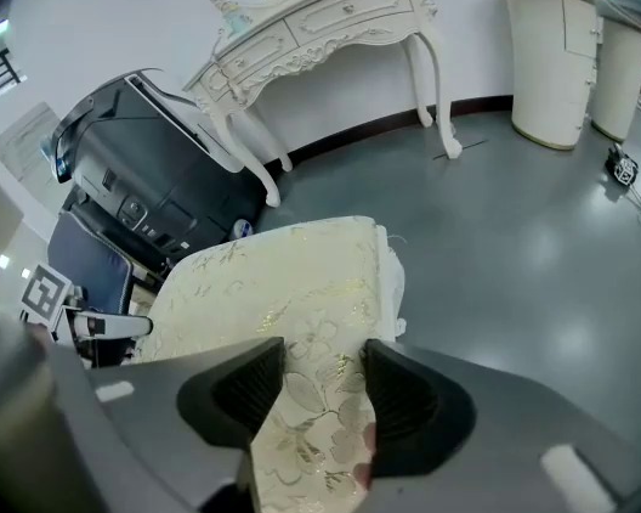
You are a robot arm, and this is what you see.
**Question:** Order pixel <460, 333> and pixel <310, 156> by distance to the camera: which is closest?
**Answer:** pixel <460, 333>

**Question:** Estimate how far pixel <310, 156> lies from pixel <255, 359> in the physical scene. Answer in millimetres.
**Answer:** 1350 mm

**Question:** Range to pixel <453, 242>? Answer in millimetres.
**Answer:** 507 mm

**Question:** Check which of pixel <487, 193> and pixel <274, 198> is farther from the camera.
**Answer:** pixel <274, 198>

